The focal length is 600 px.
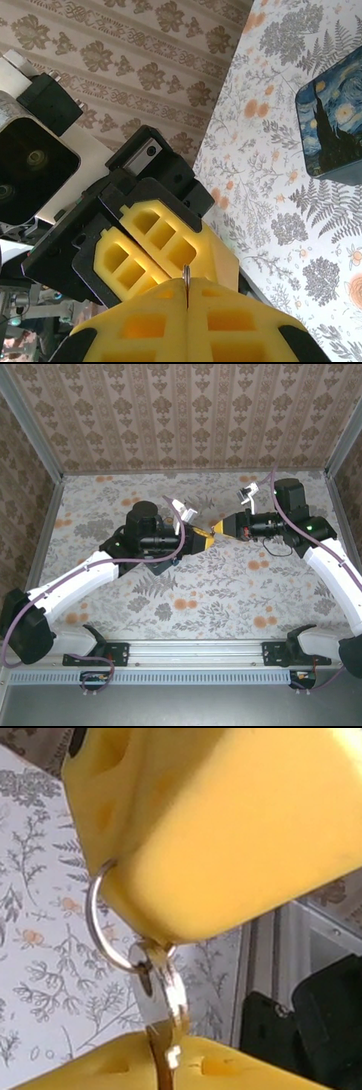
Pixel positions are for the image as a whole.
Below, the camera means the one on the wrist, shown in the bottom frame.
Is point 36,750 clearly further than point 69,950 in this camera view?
Yes

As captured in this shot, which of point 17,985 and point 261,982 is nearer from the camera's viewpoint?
point 17,985

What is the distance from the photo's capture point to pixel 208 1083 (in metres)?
0.077

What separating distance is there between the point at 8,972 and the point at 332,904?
45.7 cm

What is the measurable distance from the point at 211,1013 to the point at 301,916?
237 millimetres

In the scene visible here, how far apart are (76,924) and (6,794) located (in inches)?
6.16

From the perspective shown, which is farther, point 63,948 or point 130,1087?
point 63,948

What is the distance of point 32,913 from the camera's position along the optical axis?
49.9 centimetres

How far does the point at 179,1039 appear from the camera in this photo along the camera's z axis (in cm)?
8.6

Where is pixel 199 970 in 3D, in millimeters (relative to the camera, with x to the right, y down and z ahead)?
(17, 57, 581)

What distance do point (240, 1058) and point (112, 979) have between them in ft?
1.414

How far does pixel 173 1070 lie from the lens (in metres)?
0.079

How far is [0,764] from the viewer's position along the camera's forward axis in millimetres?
596

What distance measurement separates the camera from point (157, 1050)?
85 millimetres

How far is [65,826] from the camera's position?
0.593m

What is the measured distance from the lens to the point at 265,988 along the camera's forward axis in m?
0.615

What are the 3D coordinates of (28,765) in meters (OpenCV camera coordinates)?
(-0.164, -0.154, 0.623)

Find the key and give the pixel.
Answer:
(162,1006)
